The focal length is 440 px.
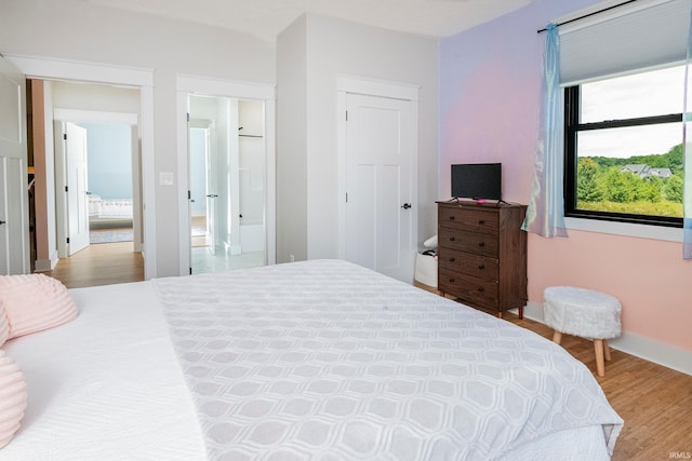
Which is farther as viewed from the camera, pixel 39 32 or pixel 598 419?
pixel 39 32

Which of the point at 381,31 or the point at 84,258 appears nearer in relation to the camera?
the point at 381,31

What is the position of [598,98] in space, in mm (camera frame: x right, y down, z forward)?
(1855, -969, 3230)

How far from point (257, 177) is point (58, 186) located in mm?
2726

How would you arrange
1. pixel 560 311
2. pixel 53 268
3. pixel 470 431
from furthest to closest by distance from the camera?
pixel 53 268 → pixel 560 311 → pixel 470 431

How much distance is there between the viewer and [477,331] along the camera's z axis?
1.49 metres

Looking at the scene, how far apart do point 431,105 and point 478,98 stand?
0.61 meters

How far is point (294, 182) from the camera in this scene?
424 centimetres

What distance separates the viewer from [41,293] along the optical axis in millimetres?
1554

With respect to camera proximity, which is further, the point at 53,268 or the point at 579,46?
the point at 53,268

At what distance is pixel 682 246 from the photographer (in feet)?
8.70

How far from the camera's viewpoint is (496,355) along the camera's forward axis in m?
1.28

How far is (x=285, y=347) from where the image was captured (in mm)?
1369

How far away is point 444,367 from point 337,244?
3017 mm

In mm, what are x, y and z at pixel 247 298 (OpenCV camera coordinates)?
(-434, 299, 1927)

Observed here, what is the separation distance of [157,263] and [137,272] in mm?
1560

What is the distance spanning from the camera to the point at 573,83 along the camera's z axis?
3.24 meters

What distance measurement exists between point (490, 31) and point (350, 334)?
11.7 feet

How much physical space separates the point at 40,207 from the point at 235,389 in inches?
226

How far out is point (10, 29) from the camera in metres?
3.42

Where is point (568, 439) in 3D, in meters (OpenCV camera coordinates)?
(0.61, 0.58, 1.21)

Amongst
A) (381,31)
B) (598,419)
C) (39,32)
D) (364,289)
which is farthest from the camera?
(381,31)

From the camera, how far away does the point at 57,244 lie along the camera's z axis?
611 cm
